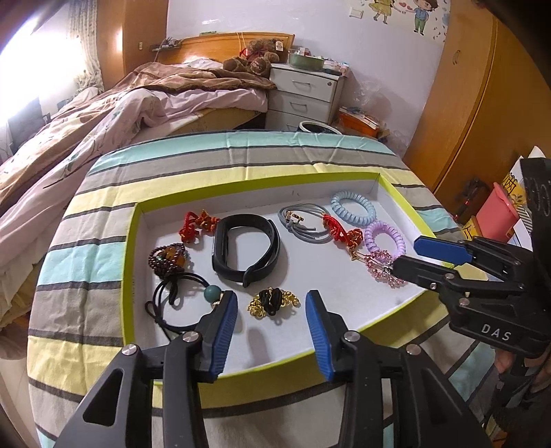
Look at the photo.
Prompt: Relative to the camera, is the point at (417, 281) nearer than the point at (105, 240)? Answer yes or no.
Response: yes

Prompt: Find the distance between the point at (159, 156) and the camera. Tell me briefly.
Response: Looks like 26.5 centimeters.

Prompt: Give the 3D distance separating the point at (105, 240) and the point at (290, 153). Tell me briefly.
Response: Straight line: 26.9 centimeters.

